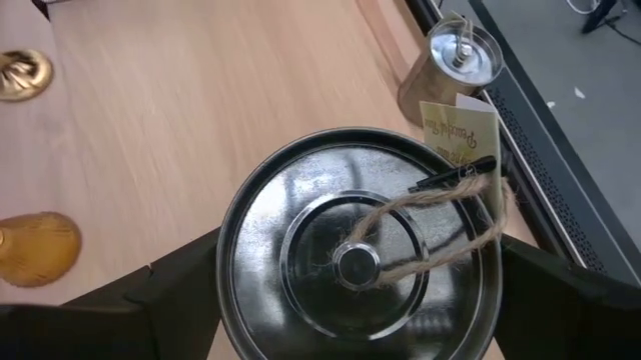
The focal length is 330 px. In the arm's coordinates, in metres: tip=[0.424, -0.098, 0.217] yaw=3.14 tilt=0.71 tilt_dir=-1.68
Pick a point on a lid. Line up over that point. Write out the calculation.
Lid: pixel (361, 260)
Going straight down, the gripper lands at: (349, 236)
Offset right in the image ≈ -0.002 m
Offset up in the image ≈ -0.010 m
Image right, in the arm's axes = (cos(yaw), sin(yaw)) = (cos(3.14), sin(3.14)) = (-1.000, 0.002)
Image up, in the arm's axes = (-sin(yaw), cos(yaw)) = (-0.002, -1.000)
Move = offset right * image right + offset up * image up = -0.002 * (-1.000, 0.002) + (-0.010) * (-0.002, -1.000) = (0.002, 0.010) m
Target = tip + move = (0.424, -0.098) + (0.002, 0.010) = (0.426, -0.088) m
Length of the move = sqrt(0.002^2 + 0.010^2) = 0.010 m
Lined up to begin with (within 0.02 m)? 0.010 < 0.02, so yes
